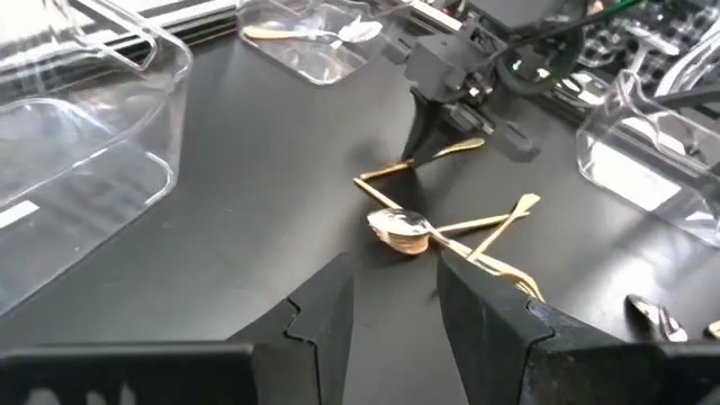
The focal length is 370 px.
est. distance the surface at (685, 272) to the surface at (666, 100): 283 millimeters
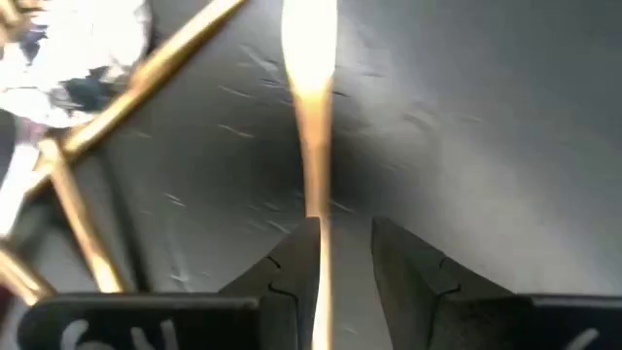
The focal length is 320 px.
est. distance the surface at (353, 49) to the surface at (21, 294): 162 millimeters
